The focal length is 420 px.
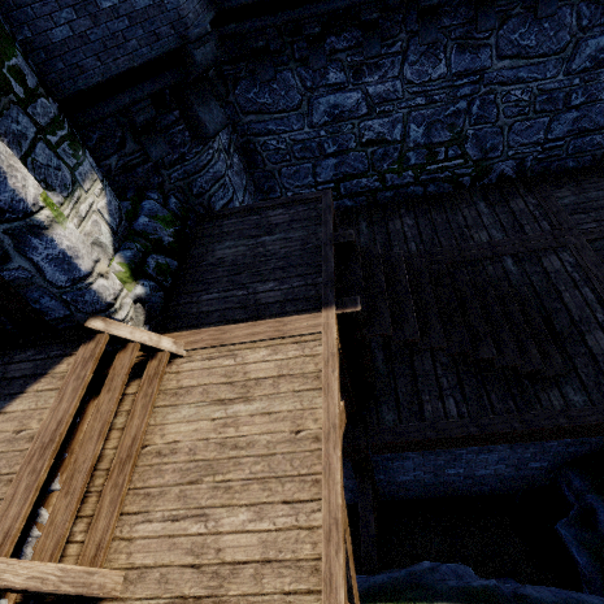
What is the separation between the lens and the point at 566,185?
355 inches

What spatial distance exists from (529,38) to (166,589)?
32.4ft

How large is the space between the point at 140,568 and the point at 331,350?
2663 mm

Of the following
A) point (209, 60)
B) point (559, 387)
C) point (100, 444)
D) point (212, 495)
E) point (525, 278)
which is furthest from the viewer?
point (525, 278)

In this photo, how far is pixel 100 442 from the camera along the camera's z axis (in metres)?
4.06

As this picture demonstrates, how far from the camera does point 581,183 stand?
8.93 metres

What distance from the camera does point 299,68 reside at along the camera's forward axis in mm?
8240

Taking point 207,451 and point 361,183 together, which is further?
point 361,183

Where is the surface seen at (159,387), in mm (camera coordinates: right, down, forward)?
(-1608, 987, 4725)

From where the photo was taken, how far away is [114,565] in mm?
3498

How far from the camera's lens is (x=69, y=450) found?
14.6 ft

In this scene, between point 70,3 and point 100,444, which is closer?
point 100,444

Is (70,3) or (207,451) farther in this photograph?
(70,3)

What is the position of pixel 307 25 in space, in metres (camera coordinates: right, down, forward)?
(0.11, -4.72, 7.47)

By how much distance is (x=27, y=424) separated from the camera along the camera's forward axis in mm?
4170

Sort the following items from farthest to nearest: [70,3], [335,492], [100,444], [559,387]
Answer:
[559,387], [70,3], [100,444], [335,492]

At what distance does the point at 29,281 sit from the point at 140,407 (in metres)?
1.81

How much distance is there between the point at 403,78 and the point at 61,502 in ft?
28.4

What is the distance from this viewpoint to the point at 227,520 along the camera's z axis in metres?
3.54

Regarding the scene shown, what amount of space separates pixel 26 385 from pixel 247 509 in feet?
9.35

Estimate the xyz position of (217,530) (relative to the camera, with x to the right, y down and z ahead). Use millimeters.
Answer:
(-723, 1980, 3497)

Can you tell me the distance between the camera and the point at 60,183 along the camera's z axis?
4.86 m

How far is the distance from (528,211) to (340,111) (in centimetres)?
442
